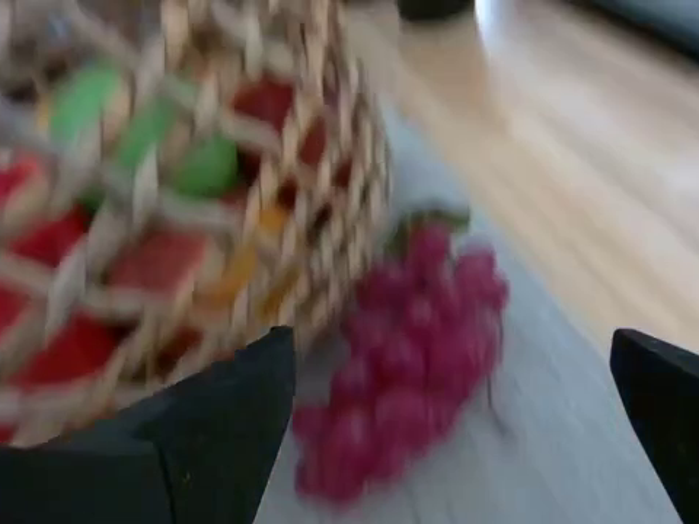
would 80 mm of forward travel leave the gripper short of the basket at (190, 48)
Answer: no
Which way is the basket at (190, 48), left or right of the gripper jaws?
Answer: left
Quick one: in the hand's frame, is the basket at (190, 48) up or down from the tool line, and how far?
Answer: 65 mm up
